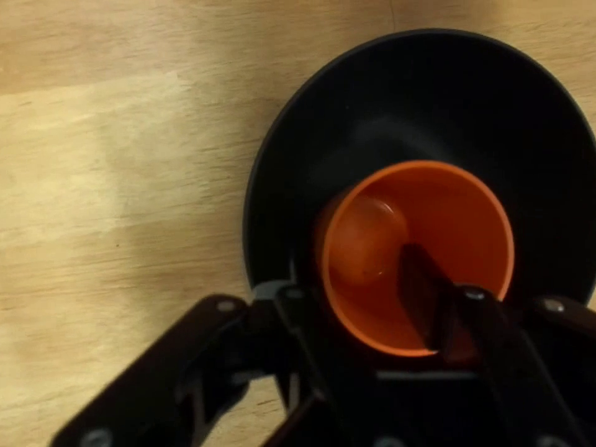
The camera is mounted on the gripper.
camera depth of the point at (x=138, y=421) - 8.0 cm
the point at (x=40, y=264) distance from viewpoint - 24.4 cm
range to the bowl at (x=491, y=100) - 23.0 cm
